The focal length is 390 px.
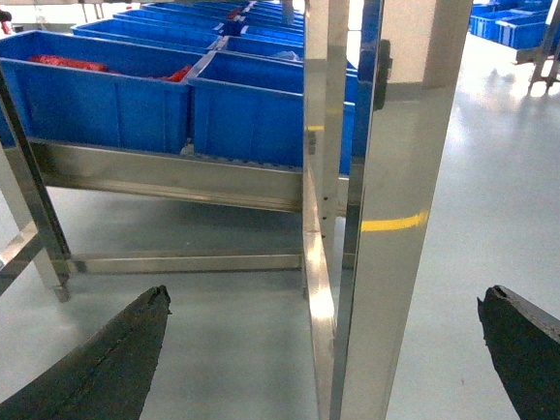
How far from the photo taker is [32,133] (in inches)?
33.93

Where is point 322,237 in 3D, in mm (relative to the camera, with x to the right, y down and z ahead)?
(88, 58, 805)

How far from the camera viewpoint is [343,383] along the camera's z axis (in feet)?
0.891

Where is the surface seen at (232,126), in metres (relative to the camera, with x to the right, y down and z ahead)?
(-0.108, -0.190, 0.876)

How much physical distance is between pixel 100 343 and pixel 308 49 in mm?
655

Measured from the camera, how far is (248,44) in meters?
1.460

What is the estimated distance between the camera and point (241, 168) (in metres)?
0.863

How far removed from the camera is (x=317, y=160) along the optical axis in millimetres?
733

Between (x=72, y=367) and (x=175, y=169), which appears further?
(x=175, y=169)

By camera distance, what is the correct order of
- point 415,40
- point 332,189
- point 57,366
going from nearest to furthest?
point 57,366 < point 415,40 < point 332,189

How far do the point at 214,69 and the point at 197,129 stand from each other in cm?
26.1

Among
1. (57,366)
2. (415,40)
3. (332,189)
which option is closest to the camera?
(57,366)

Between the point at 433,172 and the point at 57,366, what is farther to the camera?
the point at 433,172

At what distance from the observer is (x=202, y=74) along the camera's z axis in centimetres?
89.6

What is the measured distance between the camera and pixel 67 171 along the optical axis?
86.5 cm

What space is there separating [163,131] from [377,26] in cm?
78.8

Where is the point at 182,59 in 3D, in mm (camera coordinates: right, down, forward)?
(-278, -432, 1104)

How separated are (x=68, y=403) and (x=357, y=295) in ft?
0.599

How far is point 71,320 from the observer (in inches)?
33.93

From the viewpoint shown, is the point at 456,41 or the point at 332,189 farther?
the point at 332,189

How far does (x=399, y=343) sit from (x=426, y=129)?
15.4 cm

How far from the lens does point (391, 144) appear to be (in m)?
0.178

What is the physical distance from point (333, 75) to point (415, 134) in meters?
0.527
